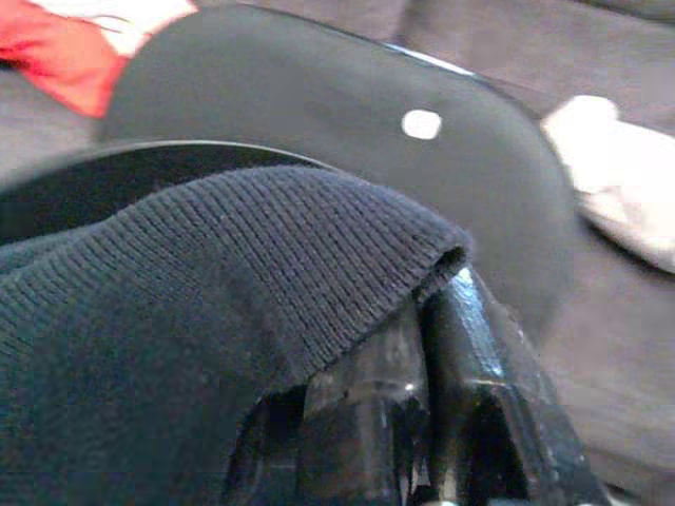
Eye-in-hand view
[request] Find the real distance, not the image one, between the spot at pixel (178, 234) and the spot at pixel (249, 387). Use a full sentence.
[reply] The straight-line distance between the spot at pixel (178, 234) and the spot at pixel (249, 387) is 2.6 centimetres.
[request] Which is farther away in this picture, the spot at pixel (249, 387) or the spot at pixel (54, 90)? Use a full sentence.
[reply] Depth comparison of the spot at pixel (249, 387) and the spot at pixel (54, 90): the farther is the spot at pixel (54, 90).
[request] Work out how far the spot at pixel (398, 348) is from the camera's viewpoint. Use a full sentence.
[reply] Measured from the camera, the spot at pixel (398, 348) is 6.0 centimetres away.
